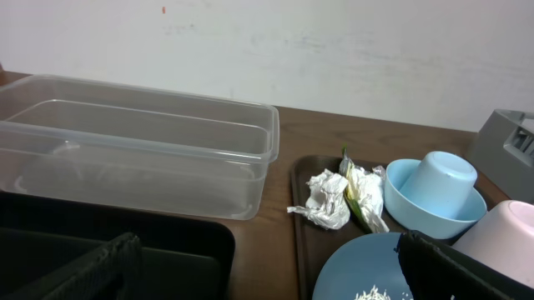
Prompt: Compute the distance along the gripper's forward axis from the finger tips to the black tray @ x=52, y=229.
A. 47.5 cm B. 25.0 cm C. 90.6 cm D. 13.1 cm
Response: D

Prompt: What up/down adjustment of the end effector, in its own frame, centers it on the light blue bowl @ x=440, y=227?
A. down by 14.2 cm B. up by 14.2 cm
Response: A

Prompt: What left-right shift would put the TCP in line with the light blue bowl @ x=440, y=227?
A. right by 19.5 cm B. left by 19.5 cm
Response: A

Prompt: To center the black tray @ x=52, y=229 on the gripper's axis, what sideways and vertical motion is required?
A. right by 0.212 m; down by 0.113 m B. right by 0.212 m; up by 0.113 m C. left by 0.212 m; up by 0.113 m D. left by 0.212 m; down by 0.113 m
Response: D

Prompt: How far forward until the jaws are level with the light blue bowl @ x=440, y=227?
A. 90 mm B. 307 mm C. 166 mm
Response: C

